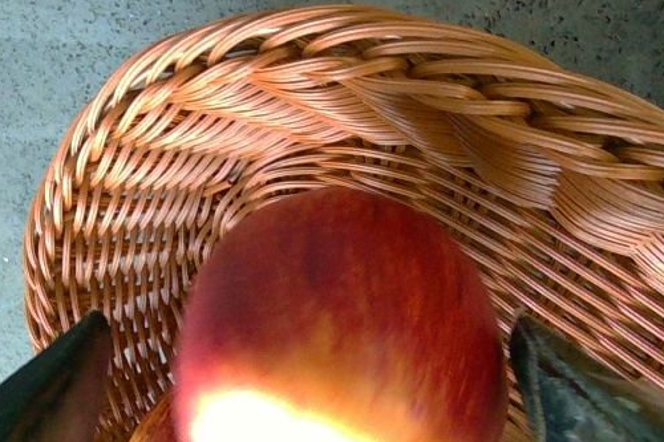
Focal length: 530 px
**Question:** Vertically, in the tool's frame, how far is it from the tool tip's line to the wicker basket near 276,130 (cm)?
**Answer:** 0.5 cm up

**Question:** The apple near 341,396, left or right of the fingertips, and how much (cm)?
**Answer:** 0.5 cm right

**Question:** Suppose you drive the end effector forward by 24 cm. Would you still come up short of the wicker basket near 276,130?
A: Yes
B: No
**Answer:** B

